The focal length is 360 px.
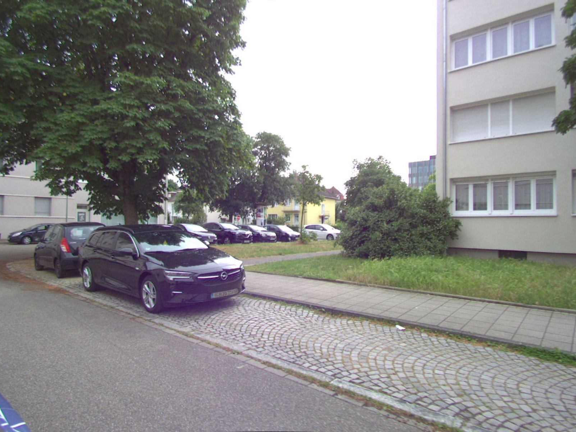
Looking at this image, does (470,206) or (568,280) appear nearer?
(568,280)

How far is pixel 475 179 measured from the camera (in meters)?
13.9

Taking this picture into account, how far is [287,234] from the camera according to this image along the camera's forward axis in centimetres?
2727

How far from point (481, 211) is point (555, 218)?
7.33 feet

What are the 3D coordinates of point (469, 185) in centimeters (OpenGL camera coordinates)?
(693, 114, -1399)

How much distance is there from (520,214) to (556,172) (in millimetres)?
1702

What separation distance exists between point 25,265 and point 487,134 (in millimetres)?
17463

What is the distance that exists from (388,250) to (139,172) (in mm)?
13168

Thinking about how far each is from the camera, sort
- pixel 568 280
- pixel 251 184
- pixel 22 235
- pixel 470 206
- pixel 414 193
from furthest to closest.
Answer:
pixel 251 184
pixel 22 235
pixel 470 206
pixel 414 193
pixel 568 280

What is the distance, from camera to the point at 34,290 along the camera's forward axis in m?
8.14

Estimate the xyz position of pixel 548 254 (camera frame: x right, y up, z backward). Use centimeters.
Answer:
(869, -124, -1235)

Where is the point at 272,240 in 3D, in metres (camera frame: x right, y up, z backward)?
(-1.10, -1.62, -24.68)

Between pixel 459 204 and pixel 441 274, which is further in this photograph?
pixel 459 204

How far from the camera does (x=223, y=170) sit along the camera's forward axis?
704 inches

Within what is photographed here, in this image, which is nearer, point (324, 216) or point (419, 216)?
point (419, 216)

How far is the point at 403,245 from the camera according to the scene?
1291cm

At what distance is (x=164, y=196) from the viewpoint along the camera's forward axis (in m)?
17.8

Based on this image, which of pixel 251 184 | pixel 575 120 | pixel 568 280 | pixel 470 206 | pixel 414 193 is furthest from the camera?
pixel 251 184

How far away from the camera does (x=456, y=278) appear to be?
7.24 m

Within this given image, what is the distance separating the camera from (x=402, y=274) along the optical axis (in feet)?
25.4

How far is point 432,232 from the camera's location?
42.5 ft

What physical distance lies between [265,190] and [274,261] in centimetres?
3497

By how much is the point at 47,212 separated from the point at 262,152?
94.8 feet
